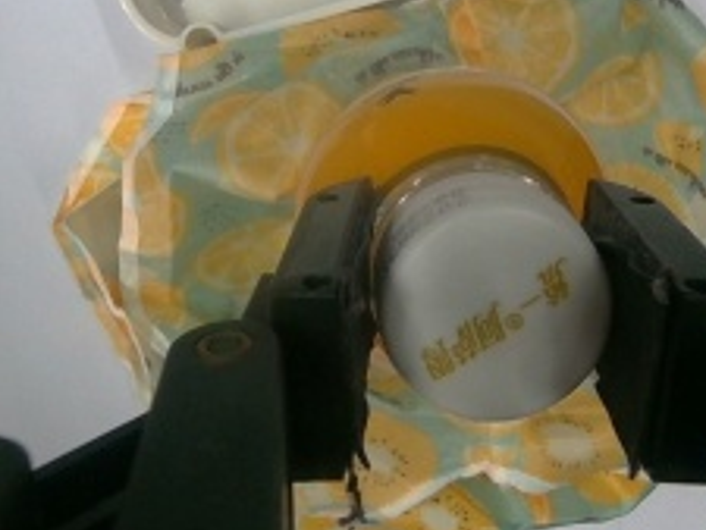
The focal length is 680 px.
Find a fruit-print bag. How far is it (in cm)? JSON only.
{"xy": [575, 26], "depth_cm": 25.3}
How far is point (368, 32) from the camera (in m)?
0.259
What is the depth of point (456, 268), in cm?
8.9
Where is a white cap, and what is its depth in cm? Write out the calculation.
Position in the image: (491, 286)
Edges: (448, 171), (529, 412)
Span in pixels = √((529 - 448)² + (412 - 171)²) = 254 px
Actual span ≈ 3.5 cm
Depth = focal length · actual span / span in pixels = 680 · 3.5 / 254 = 9.4 cm
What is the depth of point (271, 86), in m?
0.243
